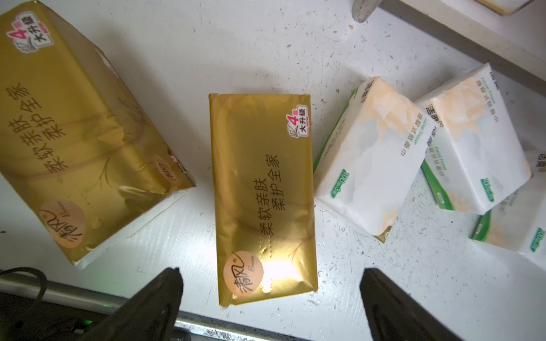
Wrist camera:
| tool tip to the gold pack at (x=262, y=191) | 6.3 centimeters |
